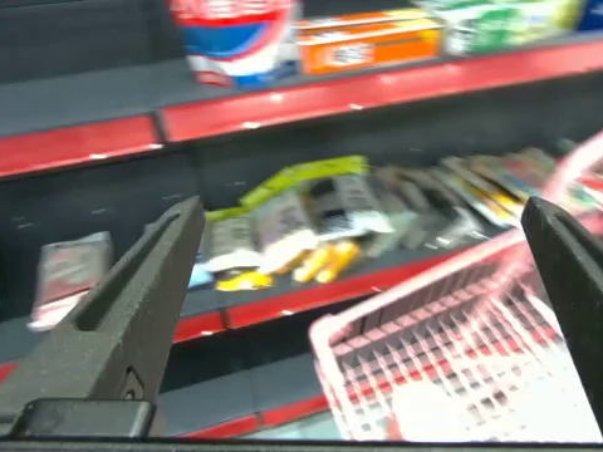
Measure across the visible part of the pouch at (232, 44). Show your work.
Physical size ≈ 13.4 cm
Edges: (185, 44), (295, 44)
Size in pixels = 295 - 185 = 110 px
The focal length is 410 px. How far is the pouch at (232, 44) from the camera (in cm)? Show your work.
Distance from the camera = focal length × physical size / size in pixels = 410 × 13.4 / 110 = 49.9 cm
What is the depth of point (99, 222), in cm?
94.5
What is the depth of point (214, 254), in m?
0.837
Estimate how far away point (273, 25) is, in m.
0.490
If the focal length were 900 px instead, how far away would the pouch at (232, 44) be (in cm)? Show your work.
Distance from the camera = focal length × physical size / size in pixels = 900 × 13.4 / 110 = 109.6 cm
